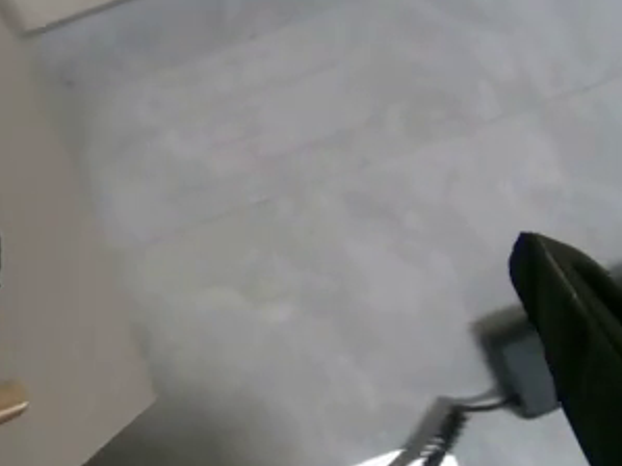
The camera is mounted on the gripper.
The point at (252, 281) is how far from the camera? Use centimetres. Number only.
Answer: 75.4
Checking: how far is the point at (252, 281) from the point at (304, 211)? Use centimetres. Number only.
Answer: 9.7
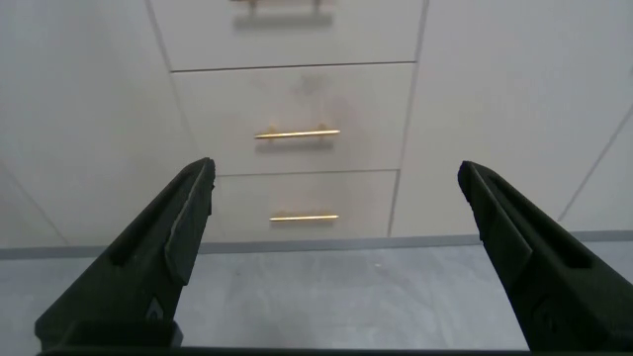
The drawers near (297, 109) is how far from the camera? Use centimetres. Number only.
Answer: 60.3
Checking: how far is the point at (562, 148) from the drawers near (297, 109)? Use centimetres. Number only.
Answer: 58.0
